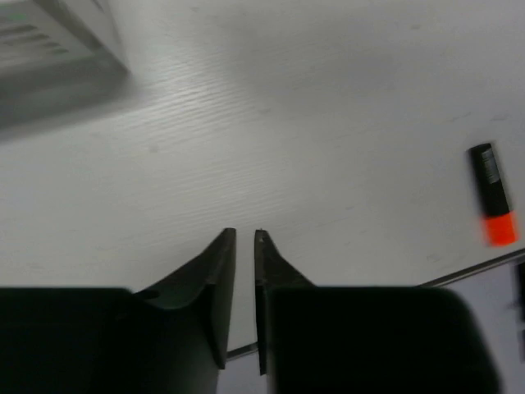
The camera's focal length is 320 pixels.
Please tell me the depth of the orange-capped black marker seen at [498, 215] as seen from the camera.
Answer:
31.5 centimeters
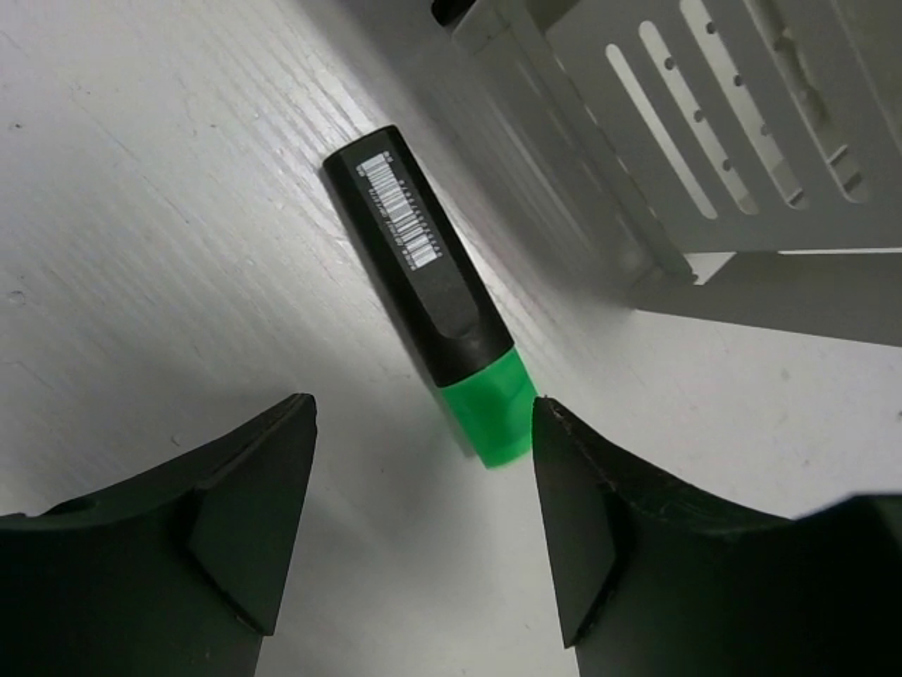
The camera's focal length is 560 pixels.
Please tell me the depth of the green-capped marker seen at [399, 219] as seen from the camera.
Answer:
15.3 centimeters
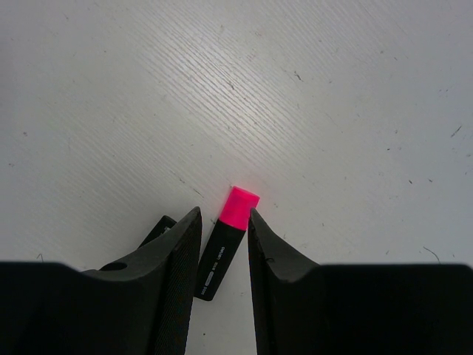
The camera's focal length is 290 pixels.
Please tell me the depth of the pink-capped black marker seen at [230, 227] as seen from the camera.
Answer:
25.2 centimeters
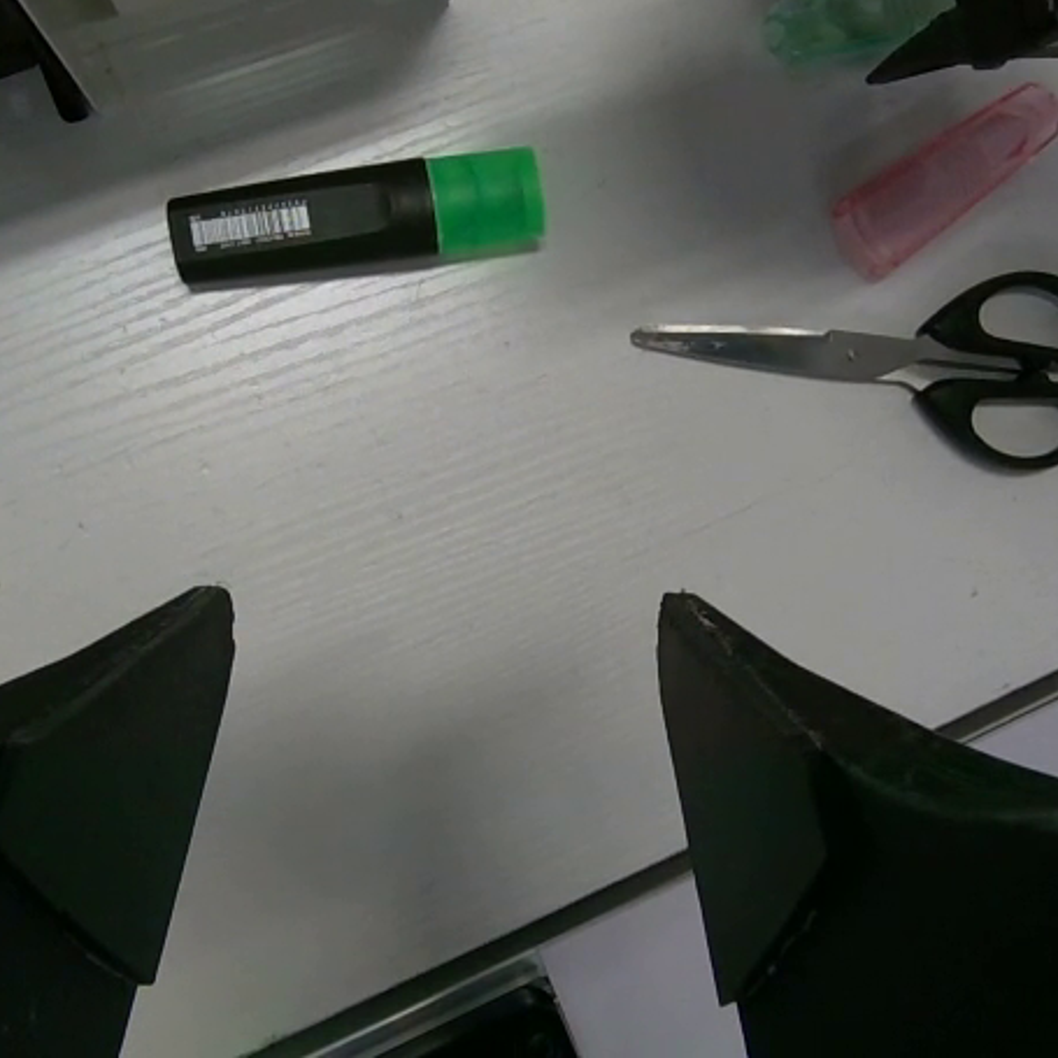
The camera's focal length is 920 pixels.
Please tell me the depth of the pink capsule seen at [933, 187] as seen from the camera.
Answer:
28.0 centimeters
